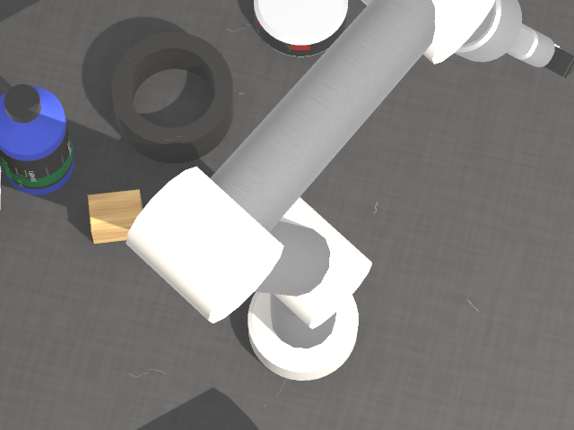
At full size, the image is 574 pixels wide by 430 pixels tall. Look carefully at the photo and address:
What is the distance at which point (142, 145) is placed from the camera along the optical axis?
2.04 metres

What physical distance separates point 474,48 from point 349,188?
0.919 ft

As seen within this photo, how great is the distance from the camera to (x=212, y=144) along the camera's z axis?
6.721 ft

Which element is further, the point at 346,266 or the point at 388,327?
the point at 388,327

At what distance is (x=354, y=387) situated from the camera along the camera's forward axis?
1990 millimetres

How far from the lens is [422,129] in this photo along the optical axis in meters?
2.07

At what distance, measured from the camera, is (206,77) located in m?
2.07

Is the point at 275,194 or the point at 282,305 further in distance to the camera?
the point at 282,305

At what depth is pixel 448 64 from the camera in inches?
82.26

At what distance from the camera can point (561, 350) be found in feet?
6.57

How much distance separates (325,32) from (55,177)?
0.897 feet

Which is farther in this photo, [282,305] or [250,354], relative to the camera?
[250,354]

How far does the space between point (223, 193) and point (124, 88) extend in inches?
19.64

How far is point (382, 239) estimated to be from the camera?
203.4 cm

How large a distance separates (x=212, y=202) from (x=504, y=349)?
21.23 inches

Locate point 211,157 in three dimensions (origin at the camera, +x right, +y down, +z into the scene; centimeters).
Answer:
(-6.8, -5.2, 205.9)

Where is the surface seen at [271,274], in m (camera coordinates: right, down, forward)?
(-0.011, 0.042, 1.639)
